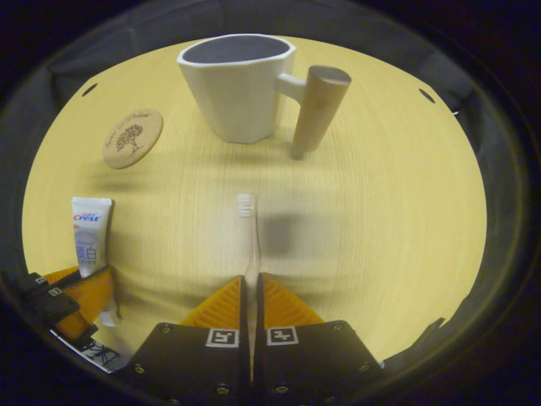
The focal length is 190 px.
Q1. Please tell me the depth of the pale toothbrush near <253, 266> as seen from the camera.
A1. 14.8 centimetres

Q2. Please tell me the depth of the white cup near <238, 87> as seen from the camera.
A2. 8.8 centimetres

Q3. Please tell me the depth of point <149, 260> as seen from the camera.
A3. 14.1 centimetres

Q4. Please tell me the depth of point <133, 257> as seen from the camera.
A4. 13.9 centimetres

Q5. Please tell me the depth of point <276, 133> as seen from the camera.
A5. 17.6 centimetres

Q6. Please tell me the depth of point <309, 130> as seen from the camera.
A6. 11.8 centimetres

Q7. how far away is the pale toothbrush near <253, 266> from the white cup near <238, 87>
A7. 15.5 centimetres

